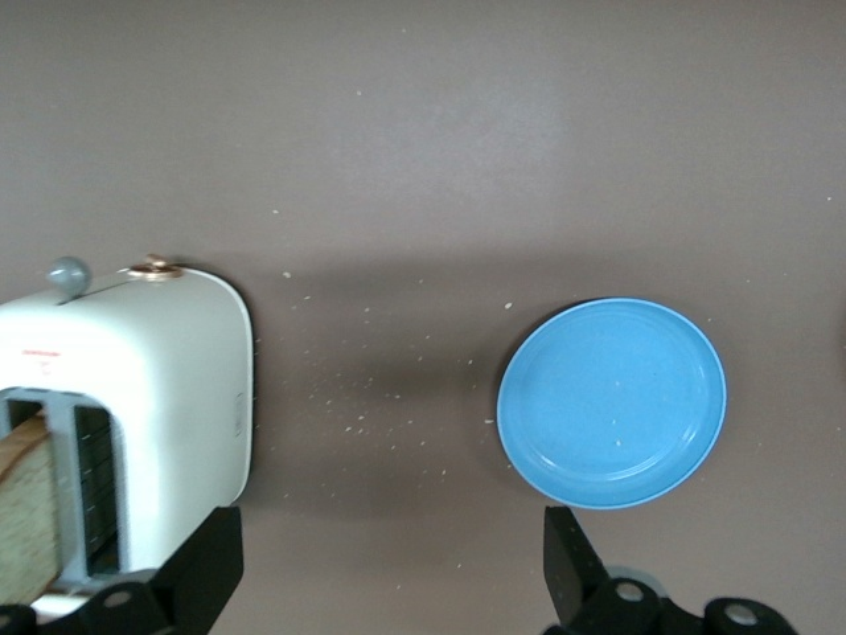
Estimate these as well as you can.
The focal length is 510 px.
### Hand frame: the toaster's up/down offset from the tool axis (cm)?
2.8 cm up relative to the gripper axis.

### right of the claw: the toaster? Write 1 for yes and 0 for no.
0

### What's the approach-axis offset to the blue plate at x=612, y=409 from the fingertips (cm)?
Roughly 29.9 cm.

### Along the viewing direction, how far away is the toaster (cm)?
Maybe 30.4 cm.

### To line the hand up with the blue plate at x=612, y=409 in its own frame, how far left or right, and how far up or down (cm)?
Shift 17.9 cm right and 4.3 cm down.

